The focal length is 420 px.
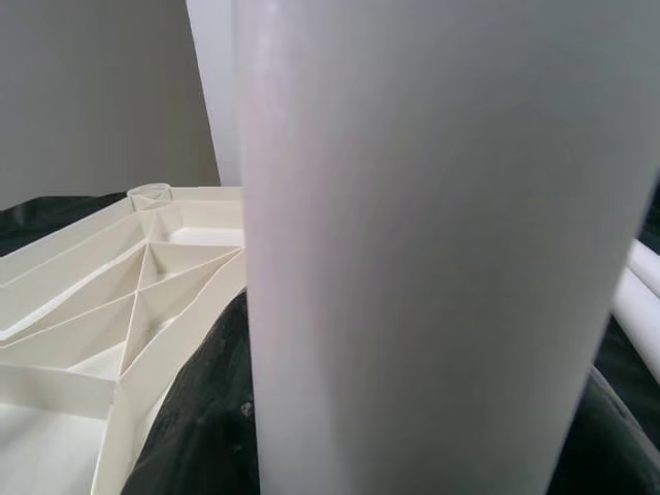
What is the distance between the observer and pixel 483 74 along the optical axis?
0.142ft

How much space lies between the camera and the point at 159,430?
0.186ft

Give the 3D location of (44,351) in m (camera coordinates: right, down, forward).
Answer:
(-0.171, 0.067, 0.249)

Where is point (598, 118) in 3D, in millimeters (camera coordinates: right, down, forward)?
(29, -13, 45)

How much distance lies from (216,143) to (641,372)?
56.6cm

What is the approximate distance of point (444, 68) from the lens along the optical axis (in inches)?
1.69

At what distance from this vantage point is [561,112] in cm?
4.4

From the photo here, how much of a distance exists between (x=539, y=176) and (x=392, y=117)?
0.018 m

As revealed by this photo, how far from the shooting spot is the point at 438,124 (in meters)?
0.044

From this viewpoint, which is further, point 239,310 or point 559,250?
point 239,310

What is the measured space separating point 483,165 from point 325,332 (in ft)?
0.091

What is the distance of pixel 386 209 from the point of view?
4.7 centimetres

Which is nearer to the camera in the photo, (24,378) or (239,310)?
(239,310)

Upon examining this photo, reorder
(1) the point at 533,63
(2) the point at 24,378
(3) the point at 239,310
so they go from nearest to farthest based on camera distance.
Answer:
1. (1) the point at 533,63
2. (3) the point at 239,310
3. (2) the point at 24,378

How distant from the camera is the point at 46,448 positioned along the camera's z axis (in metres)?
0.204

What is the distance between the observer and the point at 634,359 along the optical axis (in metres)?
0.241

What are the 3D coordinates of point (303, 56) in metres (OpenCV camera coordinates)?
(-0.003, -0.021, 0.047)

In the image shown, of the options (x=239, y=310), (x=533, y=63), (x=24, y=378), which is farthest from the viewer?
(x=24, y=378)

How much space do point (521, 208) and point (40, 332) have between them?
0.286 meters

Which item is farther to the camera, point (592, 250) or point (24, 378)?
point (24, 378)

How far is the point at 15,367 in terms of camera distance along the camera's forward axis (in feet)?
0.744
